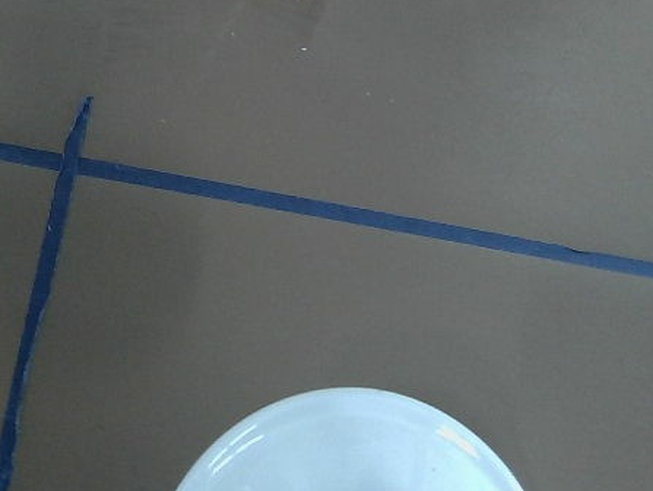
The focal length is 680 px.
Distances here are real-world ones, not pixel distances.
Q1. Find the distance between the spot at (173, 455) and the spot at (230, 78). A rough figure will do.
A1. 215 millimeters

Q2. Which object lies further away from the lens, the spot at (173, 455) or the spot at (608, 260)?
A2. The spot at (608, 260)

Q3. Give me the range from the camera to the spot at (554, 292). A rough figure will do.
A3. 411 millimeters

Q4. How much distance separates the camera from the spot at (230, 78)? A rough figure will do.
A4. 398 millimeters

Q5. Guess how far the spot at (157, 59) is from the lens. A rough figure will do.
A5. 393 millimeters

